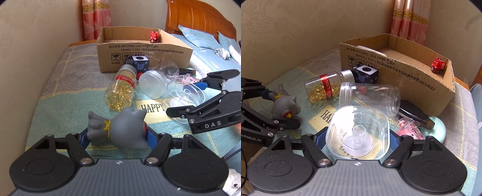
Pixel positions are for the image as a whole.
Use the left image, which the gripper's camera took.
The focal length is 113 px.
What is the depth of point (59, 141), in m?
0.085
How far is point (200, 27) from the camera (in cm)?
98.5
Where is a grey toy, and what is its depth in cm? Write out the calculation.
Location: (120, 129)
Edges: (86, 134), (144, 130)
Size in the image = √((144 - 86)² + (134 - 130)²) = 58 px
Physical size ≈ 6.5 cm
Depth = focal length × physical size / size in the image = 113 × 6.5 / 58 = 12.7 cm
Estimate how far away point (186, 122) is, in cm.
17.6
